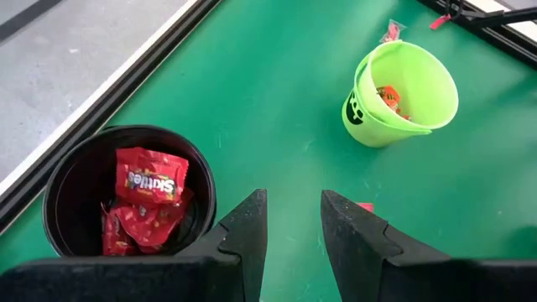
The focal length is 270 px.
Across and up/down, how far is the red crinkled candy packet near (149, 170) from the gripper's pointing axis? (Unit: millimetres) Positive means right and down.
[-149, 68]
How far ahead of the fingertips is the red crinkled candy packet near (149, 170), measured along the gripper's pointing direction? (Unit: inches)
7.3
